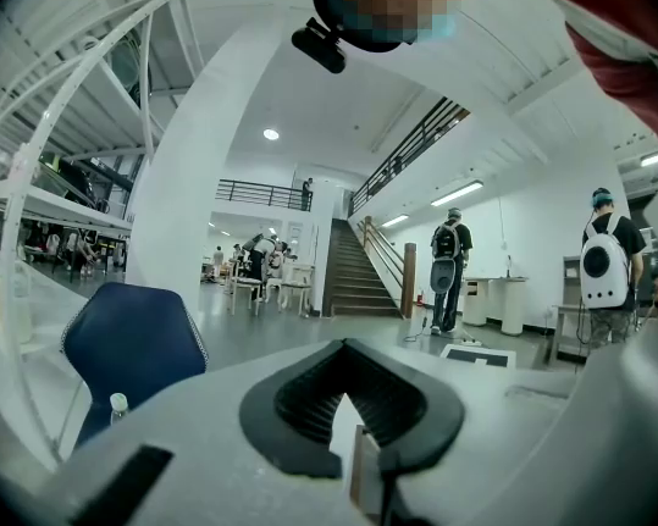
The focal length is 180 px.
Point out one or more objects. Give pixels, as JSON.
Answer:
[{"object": "box", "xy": [343, 431]}]

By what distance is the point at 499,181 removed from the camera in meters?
2.345

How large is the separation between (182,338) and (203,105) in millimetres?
904

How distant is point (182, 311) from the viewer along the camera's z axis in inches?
20.48

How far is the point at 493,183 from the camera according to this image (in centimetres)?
247.2

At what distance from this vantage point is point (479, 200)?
9.222 ft

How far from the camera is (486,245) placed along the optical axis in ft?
8.809

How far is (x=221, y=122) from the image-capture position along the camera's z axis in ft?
2.177

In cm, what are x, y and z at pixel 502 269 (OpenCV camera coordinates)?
(290.0, 14.4, 238.0)

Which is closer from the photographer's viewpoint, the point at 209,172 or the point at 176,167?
the point at 176,167

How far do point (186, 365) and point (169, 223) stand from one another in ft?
1.658

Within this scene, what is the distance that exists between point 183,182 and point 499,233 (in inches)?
156.45

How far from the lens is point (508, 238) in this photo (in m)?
2.280

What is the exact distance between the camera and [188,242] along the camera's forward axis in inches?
26.72

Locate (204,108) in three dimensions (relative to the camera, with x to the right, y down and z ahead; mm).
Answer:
(-538, -645, 548)

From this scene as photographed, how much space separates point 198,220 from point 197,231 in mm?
49
